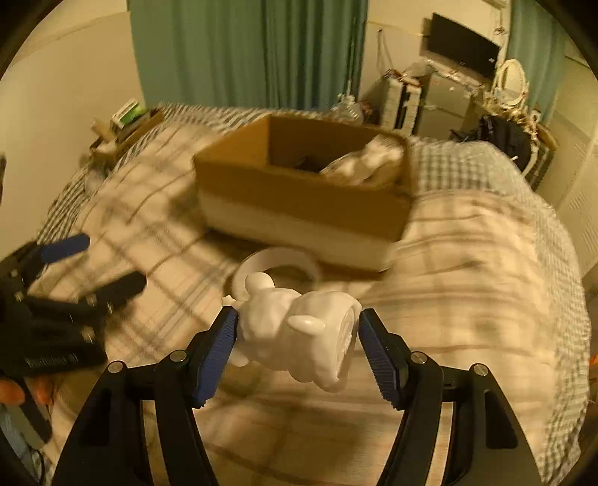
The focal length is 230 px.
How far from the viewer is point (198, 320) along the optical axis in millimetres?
187

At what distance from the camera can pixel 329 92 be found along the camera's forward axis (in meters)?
1.852

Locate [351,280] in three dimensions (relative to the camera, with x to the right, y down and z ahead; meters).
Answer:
(0.055, 0.030, 0.235)

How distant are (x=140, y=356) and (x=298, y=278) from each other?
6.97 inches

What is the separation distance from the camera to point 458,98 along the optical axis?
1214 millimetres

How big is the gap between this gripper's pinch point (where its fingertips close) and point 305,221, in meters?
0.098

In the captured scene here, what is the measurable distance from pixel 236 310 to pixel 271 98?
2.427m

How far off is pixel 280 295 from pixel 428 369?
76mm

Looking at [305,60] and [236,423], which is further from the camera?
[305,60]

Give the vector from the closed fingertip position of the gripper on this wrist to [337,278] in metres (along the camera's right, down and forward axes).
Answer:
(0.039, -0.007, 0.109)

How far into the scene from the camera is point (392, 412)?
100mm

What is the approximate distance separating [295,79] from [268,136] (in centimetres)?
208.6

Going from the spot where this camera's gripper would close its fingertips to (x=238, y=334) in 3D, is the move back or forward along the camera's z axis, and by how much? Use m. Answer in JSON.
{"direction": "back", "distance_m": 0.019}

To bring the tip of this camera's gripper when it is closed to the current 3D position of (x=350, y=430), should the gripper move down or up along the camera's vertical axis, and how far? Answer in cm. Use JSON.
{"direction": "down", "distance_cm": 6.3}

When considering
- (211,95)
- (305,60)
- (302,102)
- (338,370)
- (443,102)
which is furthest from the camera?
(302,102)

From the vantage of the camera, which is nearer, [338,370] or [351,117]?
[338,370]

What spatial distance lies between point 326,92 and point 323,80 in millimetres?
129

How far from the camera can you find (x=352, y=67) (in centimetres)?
159.9

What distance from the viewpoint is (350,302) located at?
10.2cm

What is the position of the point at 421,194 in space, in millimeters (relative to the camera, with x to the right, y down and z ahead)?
(185, -84, 305)

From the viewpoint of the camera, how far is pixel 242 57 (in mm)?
1270

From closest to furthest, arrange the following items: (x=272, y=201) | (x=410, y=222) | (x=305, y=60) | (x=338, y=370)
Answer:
(x=338, y=370) → (x=272, y=201) → (x=410, y=222) → (x=305, y=60)

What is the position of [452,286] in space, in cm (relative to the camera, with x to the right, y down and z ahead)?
(13.5, 3.1, 16.9)

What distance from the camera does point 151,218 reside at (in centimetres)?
23.4

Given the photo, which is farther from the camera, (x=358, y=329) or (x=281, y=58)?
(x=281, y=58)

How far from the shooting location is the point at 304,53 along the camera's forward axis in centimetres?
157.2

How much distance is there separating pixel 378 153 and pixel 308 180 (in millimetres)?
130
